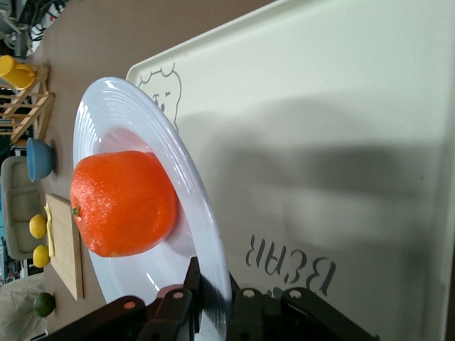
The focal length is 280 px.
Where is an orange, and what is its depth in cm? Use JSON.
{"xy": [122, 202], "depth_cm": 16.4}
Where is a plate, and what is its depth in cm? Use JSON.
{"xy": [153, 145], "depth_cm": 13.6}
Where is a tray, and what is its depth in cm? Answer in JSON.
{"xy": [342, 135], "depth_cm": 17.8}
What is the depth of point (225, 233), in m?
0.267
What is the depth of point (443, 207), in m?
0.140
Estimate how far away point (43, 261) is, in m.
0.962
